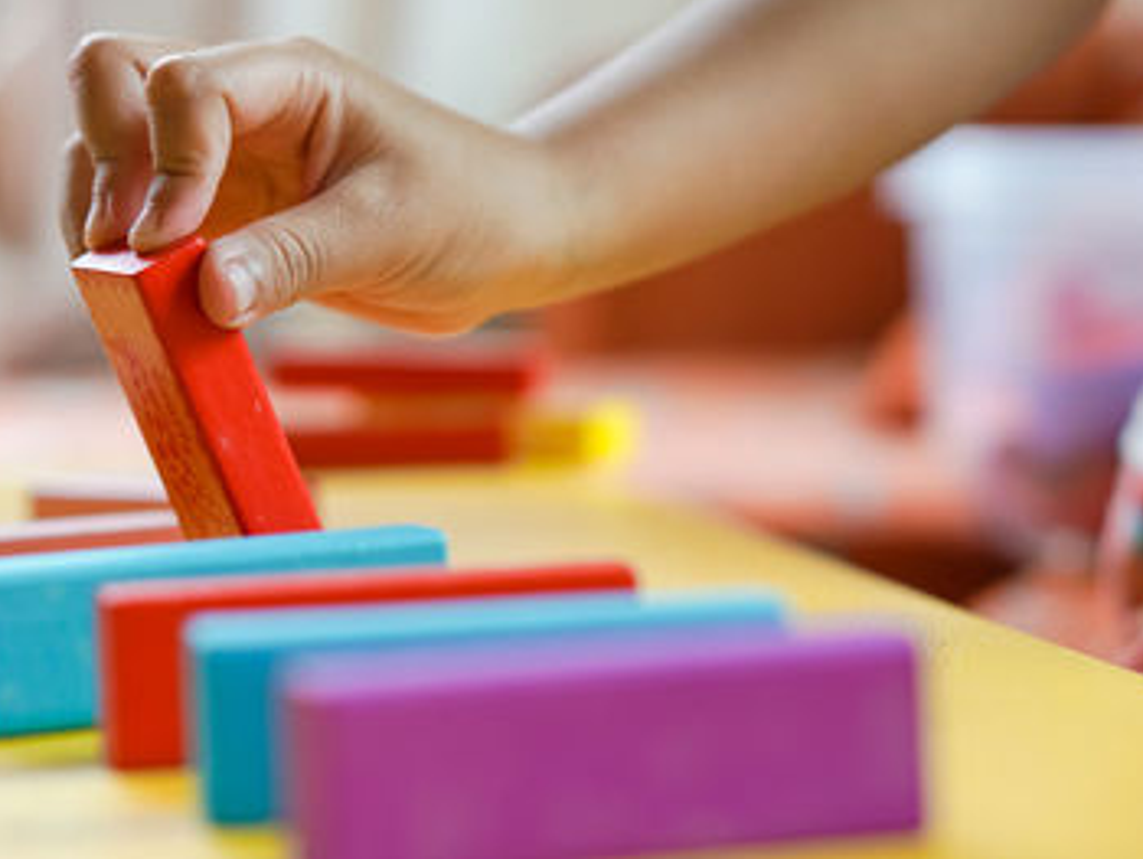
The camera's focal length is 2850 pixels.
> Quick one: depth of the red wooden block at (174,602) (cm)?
Maybe 36.3 centimeters.
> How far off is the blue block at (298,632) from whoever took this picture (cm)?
That's 34.0 centimeters.
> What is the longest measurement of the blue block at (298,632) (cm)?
My estimate is 7.2 centimeters.
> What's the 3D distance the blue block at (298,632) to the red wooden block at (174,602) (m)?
Looks like 0.028 meters.
